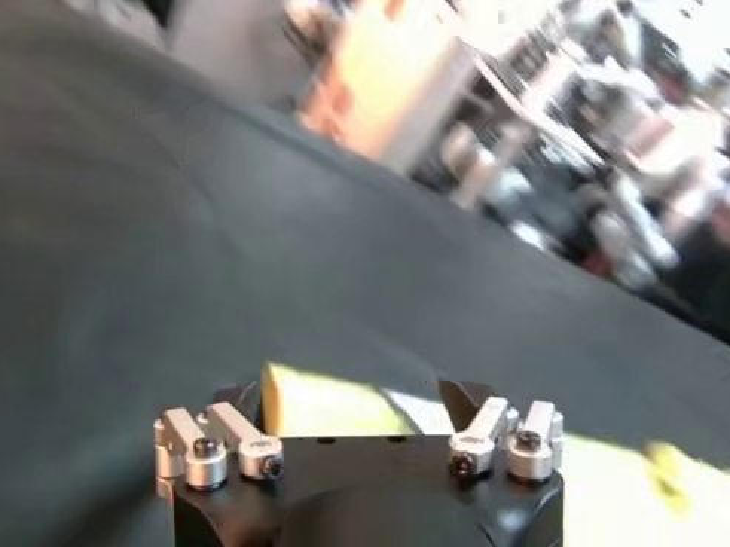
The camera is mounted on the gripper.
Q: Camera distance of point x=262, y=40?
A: approximately 301.3cm
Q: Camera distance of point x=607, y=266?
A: approximately 221.6cm
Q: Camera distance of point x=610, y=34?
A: approximately 258.2cm
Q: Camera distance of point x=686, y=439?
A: approximately 53.9cm
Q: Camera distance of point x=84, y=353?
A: approximately 23.1cm
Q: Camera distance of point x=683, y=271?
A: approximately 299.7cm
